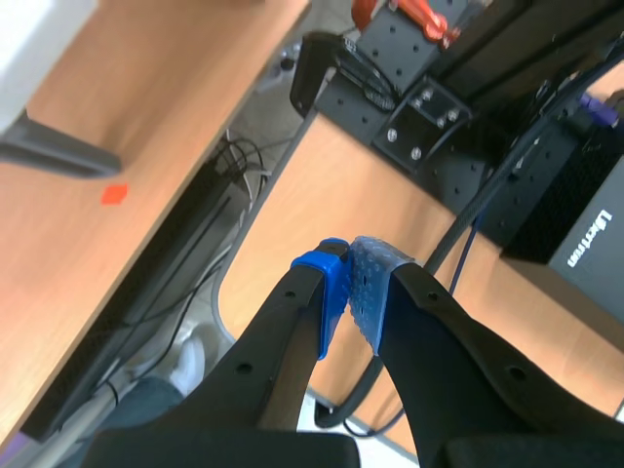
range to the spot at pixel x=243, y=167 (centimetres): 89
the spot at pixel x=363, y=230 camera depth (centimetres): 40
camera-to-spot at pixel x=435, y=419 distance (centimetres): 8
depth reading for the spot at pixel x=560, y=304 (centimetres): 43
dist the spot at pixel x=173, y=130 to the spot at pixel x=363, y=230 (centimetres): 22
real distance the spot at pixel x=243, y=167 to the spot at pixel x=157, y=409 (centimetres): 62
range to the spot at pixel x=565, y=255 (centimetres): 34
